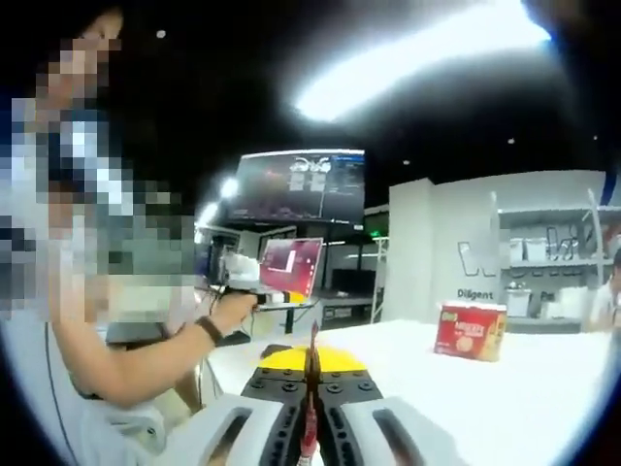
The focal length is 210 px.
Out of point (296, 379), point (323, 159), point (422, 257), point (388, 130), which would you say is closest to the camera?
point (296, 379)

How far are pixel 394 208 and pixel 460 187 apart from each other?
1130 millimetres

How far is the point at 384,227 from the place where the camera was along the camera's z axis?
385.6cm

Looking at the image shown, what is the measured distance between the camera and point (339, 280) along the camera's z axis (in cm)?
418.4

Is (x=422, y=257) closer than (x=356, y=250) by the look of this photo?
Yes

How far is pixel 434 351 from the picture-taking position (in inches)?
21.66

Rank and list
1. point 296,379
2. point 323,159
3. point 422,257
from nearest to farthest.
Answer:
point 296,379 < point 323,159 < point 422,257

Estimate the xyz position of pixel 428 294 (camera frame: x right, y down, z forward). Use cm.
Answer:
(154.6, 58.2, 238.7)

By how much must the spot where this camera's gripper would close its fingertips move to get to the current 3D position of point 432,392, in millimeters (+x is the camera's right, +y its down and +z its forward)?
(246, 249, 177)

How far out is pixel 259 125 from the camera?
2.143 metres

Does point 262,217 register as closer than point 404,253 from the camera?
Yes

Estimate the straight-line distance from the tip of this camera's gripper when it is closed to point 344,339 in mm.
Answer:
687

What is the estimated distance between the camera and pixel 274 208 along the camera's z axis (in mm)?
841

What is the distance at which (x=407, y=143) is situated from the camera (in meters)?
2.090

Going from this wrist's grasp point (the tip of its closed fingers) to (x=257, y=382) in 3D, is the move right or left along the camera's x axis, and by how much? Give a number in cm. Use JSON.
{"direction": "left", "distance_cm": 3.4}

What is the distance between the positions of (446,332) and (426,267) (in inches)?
86.83

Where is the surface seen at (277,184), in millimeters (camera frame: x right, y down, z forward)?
(-154, -287, 850)

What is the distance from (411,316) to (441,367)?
2.345 m

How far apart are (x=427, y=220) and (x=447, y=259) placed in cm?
61.9

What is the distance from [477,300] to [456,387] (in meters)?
2.480

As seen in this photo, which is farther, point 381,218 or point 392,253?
point 381,218

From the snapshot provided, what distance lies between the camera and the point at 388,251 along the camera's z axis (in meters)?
2.924

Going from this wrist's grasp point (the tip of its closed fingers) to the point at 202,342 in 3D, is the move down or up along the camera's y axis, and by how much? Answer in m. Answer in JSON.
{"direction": "down", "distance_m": 0.111}

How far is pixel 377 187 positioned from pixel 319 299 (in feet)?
6.909

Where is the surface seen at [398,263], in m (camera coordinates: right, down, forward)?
(1.234, 0.181, 2.772)

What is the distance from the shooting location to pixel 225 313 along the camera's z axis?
1.236ft

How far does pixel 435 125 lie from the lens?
5.491ft
